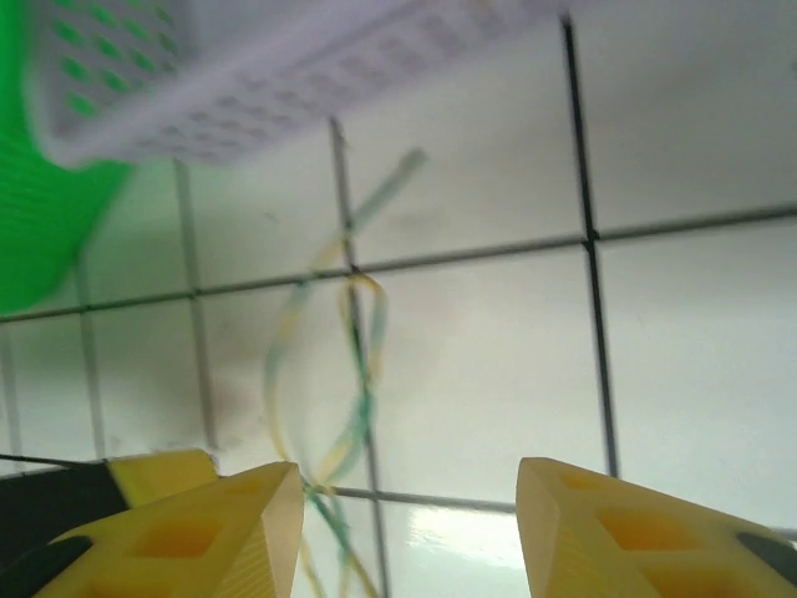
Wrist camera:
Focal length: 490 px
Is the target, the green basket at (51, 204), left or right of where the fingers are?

left

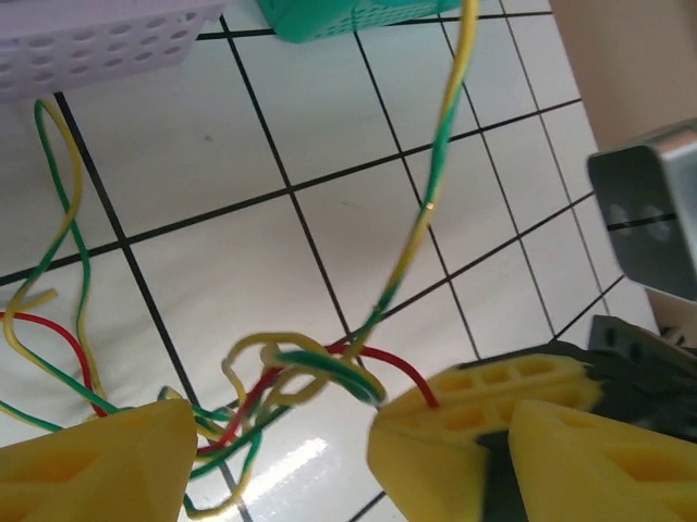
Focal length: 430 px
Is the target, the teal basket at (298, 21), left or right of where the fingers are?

left

